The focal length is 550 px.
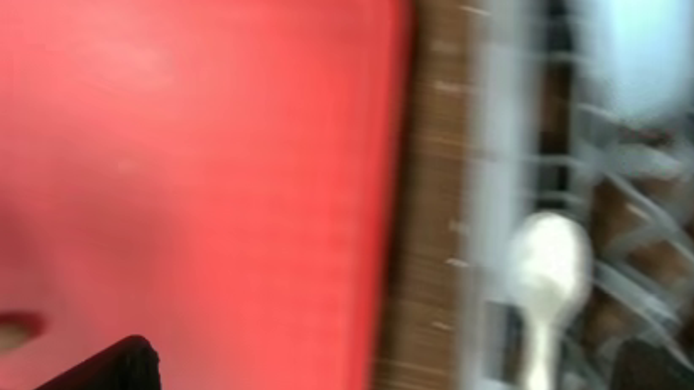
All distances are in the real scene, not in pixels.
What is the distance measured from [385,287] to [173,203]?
0.132m

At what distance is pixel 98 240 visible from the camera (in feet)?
1.095

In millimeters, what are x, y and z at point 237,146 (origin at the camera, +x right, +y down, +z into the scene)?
(-61, -28, 315)

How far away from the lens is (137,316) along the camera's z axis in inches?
13.12

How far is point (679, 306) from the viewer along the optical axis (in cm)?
27.9

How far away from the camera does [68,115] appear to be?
1.086 feet

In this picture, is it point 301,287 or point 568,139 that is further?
point 301,287

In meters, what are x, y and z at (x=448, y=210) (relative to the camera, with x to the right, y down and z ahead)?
(0.056, 0.008, 0.299)

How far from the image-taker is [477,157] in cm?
29.4

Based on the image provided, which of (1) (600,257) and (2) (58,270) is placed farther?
(2) (58,270)

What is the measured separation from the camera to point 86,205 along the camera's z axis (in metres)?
0.333

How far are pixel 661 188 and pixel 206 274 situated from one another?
0.252 meters

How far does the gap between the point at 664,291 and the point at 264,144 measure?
230mm

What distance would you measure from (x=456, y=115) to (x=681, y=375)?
230 mm

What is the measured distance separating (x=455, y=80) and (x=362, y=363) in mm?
164

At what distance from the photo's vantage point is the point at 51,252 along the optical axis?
1.114 feet

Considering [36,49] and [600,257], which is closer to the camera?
[600,257]

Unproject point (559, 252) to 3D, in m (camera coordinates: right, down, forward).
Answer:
(0.098, 0.026, 0.248)

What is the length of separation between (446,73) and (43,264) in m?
0.263

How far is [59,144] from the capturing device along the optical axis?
0.333 metres

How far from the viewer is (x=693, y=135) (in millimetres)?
261
